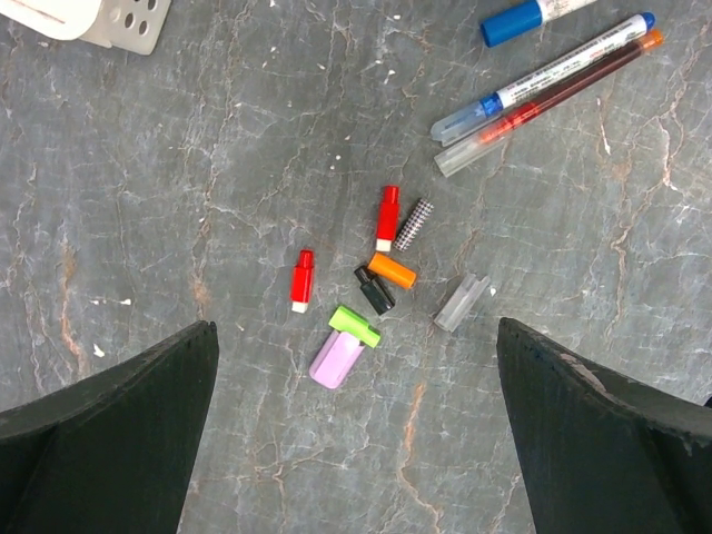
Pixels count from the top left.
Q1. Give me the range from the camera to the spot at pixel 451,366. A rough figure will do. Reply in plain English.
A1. Looks like 13 inches.

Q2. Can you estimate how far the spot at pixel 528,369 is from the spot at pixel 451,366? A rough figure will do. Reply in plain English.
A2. Approximately 8 inches.

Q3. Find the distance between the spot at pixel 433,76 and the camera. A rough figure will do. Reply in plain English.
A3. It's roughly 11 inches from the lens.

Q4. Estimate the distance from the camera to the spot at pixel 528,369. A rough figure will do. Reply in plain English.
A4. 5 inches from the camera.

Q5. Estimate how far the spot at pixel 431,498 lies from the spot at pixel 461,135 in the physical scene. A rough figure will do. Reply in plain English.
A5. It comes to 10 inches.

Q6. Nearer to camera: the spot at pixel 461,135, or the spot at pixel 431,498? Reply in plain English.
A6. The spot at pixel 461,135 is closer to the camera.

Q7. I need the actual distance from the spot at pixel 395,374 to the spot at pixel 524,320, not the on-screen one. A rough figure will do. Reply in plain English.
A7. roughly 4 inches

